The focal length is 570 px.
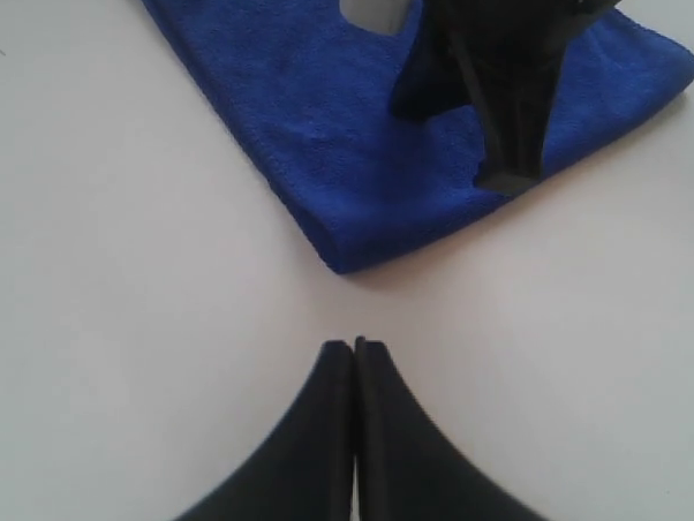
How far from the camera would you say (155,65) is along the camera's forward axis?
32.3 cm

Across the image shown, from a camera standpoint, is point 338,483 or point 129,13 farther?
point 129,13

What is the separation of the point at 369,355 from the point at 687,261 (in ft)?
0.894

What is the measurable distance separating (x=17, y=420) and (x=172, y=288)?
0.077m

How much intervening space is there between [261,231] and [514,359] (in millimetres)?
136

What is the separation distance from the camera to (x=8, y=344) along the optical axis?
0.777 feet

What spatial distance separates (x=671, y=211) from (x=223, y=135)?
25.7 cm

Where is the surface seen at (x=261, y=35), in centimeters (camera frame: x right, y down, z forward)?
(-5.0, -13.2, 32.7)

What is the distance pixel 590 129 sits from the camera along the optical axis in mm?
322

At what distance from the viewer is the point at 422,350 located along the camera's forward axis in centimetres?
26.4

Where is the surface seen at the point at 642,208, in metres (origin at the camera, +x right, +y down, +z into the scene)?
(0.168, -0.030, 0.325)

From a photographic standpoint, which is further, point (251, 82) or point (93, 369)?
point (251, 82)

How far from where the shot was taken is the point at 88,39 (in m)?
0.323

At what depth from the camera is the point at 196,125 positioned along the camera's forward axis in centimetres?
30.8

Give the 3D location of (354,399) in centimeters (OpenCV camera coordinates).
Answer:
(0.1, 2.2, 9.2)

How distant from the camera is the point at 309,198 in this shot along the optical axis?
0.903ft

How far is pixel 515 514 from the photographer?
0.063 m

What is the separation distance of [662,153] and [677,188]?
2.5 cm

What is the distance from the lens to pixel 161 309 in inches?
10.04

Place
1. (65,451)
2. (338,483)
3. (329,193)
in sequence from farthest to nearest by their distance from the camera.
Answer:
(329,193) > (65,451) > (338,483)

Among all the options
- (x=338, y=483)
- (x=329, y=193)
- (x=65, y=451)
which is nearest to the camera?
(x=338, y=483)

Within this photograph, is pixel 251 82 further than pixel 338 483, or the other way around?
pixel 251 82

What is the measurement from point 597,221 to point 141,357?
9.67 inches
